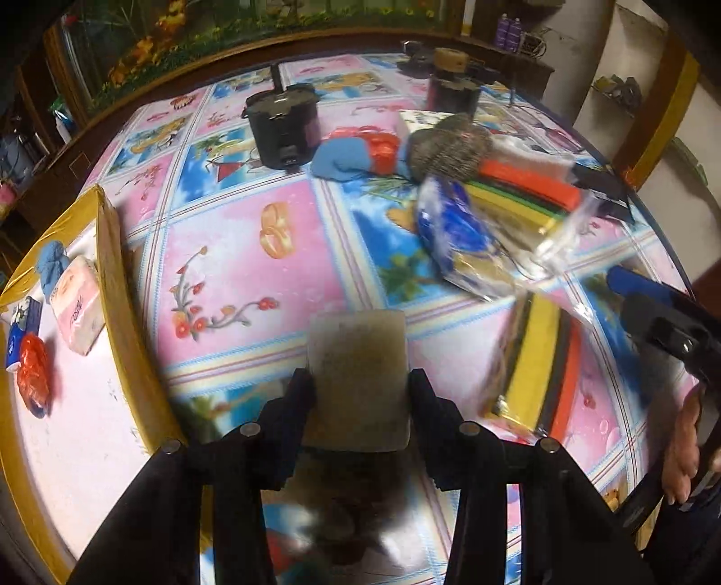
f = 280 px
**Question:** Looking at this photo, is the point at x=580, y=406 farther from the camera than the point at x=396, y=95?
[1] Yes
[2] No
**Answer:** [2]

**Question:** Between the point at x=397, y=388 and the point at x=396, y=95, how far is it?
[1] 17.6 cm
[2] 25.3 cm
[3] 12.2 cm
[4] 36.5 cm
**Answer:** [4]

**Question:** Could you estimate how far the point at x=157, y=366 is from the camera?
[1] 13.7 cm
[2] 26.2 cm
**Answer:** [1]

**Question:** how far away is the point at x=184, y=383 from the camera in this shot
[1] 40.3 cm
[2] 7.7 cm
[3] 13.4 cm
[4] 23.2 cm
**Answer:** [3]

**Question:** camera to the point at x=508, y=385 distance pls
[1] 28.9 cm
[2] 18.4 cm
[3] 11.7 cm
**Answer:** [3]

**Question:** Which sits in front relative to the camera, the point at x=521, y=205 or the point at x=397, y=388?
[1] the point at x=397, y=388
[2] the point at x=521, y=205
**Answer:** [1]

